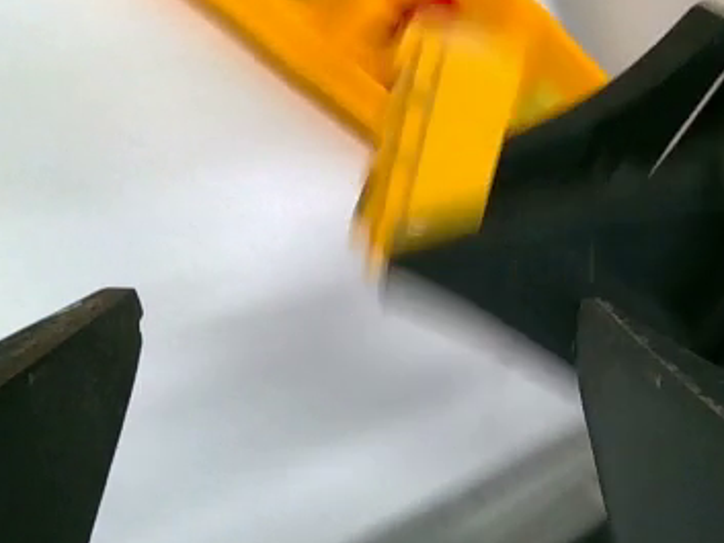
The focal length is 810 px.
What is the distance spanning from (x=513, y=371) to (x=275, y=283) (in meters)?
0.224

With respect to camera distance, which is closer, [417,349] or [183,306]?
[183,306]

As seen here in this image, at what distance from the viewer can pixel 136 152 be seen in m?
0.491

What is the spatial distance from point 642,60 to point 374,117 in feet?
1.141

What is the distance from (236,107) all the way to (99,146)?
0.339 ft

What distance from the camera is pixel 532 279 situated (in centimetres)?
20.9

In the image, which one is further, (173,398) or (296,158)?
(296,158)

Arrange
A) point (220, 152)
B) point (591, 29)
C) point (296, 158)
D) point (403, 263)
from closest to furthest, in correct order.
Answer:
1. point (403, 263)
2. point (220, 152)
3. point (296, 158)
4. point (591, 29)

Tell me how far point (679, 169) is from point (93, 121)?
0.370 metres

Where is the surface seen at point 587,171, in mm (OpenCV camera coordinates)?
(62, -28, 219)

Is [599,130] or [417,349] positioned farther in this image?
[417,349]

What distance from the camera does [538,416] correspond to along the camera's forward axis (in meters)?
0.651

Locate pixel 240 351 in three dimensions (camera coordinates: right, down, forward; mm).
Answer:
(-74, 49, 503)

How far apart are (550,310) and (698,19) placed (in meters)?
0.101

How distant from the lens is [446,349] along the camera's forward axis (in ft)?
1.992

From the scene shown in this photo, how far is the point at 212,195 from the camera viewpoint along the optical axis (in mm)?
516

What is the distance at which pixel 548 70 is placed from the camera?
0.680 metres

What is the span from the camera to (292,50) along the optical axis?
54.1cm

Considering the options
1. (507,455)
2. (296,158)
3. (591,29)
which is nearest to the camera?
(296,158)

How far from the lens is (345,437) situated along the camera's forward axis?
1.761 ft

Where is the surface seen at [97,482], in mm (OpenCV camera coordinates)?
(-43, 34, 134)

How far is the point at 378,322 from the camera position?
22.57 inches
